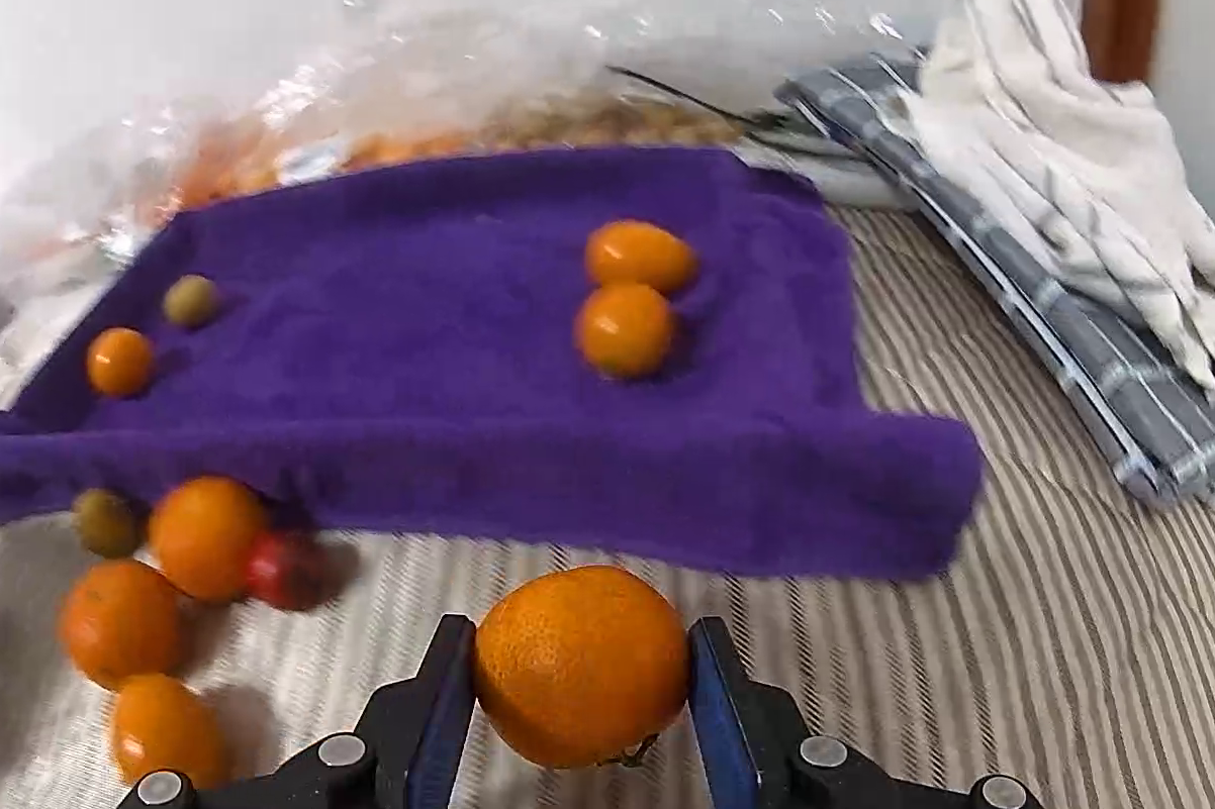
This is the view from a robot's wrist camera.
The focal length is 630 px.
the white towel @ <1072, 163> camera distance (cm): 18
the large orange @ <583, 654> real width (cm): 4
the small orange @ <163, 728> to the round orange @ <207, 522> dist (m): 0.06
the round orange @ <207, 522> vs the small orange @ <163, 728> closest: small orange
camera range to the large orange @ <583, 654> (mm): 101
